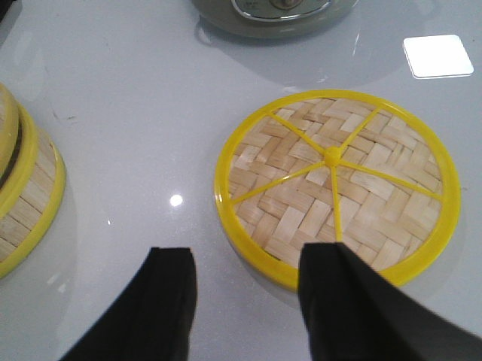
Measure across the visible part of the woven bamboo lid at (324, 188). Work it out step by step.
True span ≈ 21.6 cm
Endpoints: (214, 193), (458, 183)
Span in the image = √((458 − 214)² + (193 − 183)²) = 244 px
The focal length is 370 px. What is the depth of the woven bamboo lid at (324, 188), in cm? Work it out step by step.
Depth = focal length × true span ÷ span in the image = 370 × 21.6 ÷ 244 = 32.8 cm
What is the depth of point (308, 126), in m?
0.36
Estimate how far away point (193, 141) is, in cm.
41.0
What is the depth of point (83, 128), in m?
0.44
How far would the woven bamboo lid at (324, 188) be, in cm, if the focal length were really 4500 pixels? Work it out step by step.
Depth = focal length × true span ÷ span in the image = 4500 × 21.6 ÷ 244 = 398.4 cm
